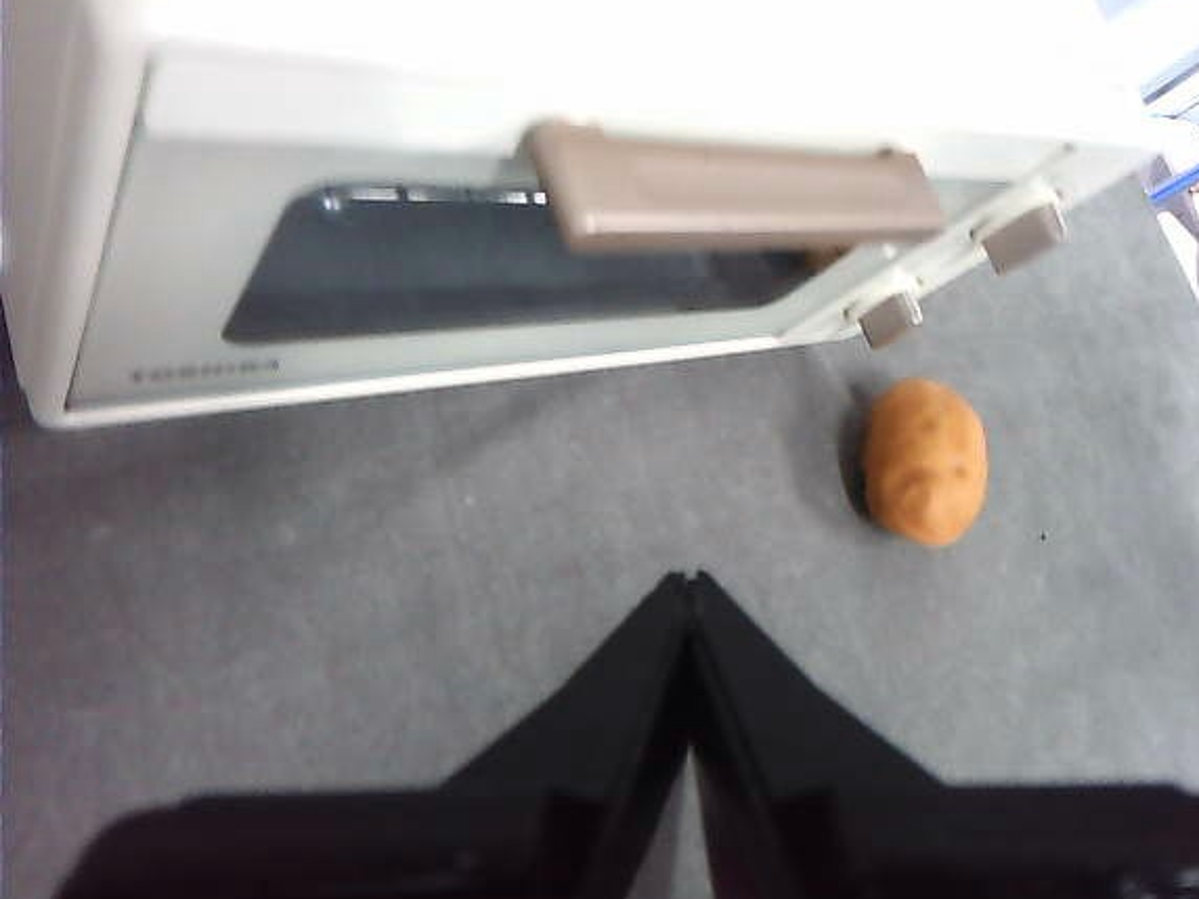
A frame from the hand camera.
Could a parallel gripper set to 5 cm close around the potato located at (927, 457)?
No.
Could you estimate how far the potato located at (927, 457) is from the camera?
The depth is 18.3 in.
